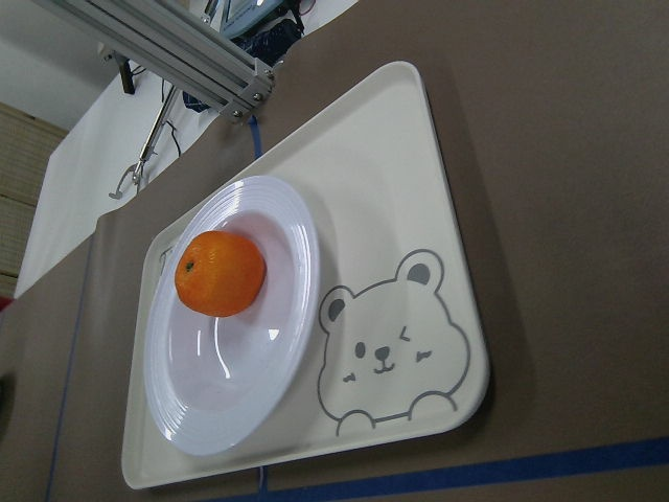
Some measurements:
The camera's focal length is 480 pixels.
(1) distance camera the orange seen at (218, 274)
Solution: The depth of the orange seen at (218, 274) is 38.0 centimeters.
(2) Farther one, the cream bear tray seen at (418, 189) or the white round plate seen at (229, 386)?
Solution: Comparing the white round plate seen at (229, 386) and the cream bear tray seen at (418, 189), the more distant object is the white round plate.
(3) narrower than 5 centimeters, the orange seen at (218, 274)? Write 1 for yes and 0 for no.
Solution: 0
